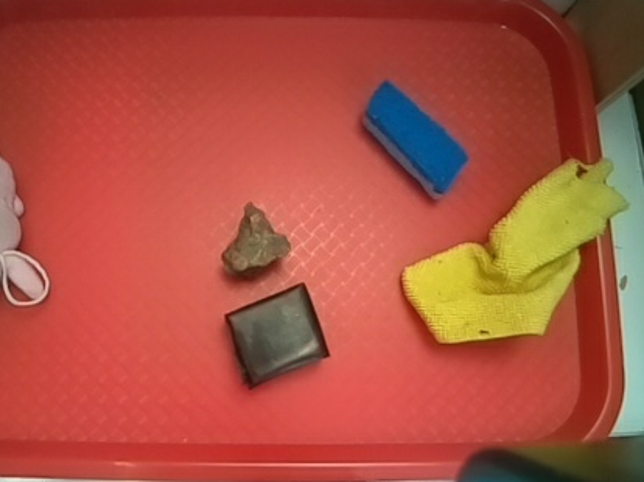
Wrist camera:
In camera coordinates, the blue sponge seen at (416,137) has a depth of 0.287 meters.
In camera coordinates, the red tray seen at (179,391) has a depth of 0.285 meters.
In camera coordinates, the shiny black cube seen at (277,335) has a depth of 0.273 meters.
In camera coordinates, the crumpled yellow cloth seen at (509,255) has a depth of 0.278 meters.
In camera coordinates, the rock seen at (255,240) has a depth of 0.267 meters.
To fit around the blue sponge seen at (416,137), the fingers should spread 0.032 meters.
